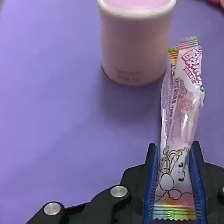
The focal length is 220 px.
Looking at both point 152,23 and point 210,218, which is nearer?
point 210,218

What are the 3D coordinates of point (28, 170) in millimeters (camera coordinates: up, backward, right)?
(-40, -140, -60)

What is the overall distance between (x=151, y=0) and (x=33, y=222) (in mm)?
126

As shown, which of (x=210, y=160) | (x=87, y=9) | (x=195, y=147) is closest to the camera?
(x=195, y=147)

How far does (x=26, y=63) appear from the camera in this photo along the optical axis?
186mm

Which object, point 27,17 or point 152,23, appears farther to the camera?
point 27,17

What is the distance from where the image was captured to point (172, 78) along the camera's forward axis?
13.2 cm

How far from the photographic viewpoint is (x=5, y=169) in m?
0.141

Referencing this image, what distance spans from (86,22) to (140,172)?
0.165 m

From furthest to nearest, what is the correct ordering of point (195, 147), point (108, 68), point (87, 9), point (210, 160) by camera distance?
point (87, 9), point (108, 68), point (210, 160), point (195, 147)

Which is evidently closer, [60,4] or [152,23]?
[152,23]

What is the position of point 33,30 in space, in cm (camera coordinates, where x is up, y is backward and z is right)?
(8.1, -20.7, -8.6)

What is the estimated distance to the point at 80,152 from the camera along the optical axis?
14.3 cm

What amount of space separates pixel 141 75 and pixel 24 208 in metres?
0.125

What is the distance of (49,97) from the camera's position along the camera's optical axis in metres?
0.166

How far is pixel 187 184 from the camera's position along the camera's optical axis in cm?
10.7

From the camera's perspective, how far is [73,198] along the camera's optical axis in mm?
129

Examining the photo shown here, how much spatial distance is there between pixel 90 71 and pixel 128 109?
0.155ft

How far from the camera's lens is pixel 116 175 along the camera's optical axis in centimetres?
13.4

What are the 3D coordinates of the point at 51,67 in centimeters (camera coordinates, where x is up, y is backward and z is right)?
(3.7, -18.1, -5.4)

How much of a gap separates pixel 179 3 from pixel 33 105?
0.606ft

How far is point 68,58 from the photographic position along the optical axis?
18.3 centimetres
